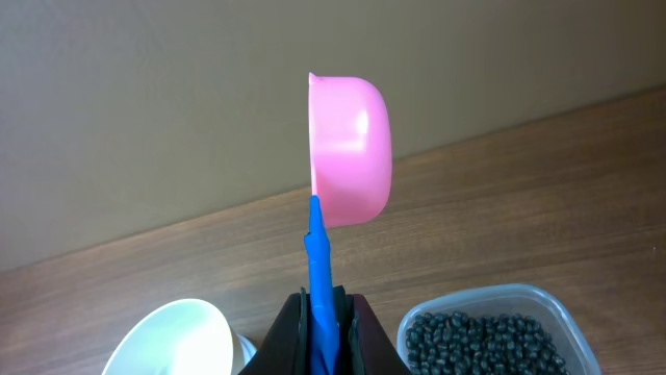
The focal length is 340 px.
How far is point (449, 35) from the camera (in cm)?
45.4
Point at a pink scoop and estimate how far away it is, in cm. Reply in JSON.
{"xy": [350, 129], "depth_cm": 12.8}
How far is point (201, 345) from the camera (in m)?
0.42
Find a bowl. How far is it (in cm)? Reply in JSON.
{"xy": [512, 298], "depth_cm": 33.7}
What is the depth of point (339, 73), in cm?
48.2
